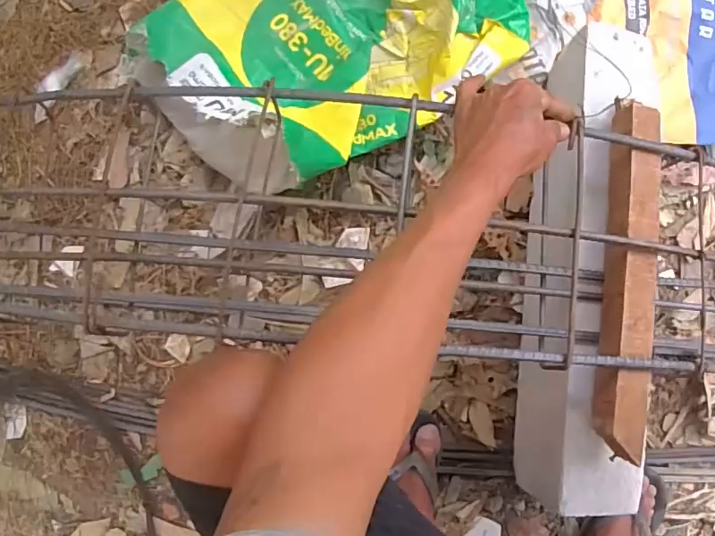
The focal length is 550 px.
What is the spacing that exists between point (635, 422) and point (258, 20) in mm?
697

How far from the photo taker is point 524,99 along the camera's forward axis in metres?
0.44

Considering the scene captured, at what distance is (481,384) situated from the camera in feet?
2.34

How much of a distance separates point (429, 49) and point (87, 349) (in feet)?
2.06

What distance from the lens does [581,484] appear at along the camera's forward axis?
0.50 metres

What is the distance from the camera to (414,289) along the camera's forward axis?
0.35m

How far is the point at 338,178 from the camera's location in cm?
75.6

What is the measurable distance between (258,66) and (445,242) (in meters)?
0.48

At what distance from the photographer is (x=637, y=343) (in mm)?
463

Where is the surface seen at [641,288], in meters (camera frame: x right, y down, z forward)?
(0.270, 0.017, 0.475)

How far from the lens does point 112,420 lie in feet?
2.35

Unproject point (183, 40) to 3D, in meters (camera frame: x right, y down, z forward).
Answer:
(-0.263, -0.312, 0.696)

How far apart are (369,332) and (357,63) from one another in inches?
19.18

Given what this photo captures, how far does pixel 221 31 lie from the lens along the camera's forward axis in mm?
709

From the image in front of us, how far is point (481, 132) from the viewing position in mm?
431

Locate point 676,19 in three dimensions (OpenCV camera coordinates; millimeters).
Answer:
(466, -419, 704)

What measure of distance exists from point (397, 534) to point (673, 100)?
0.74 m
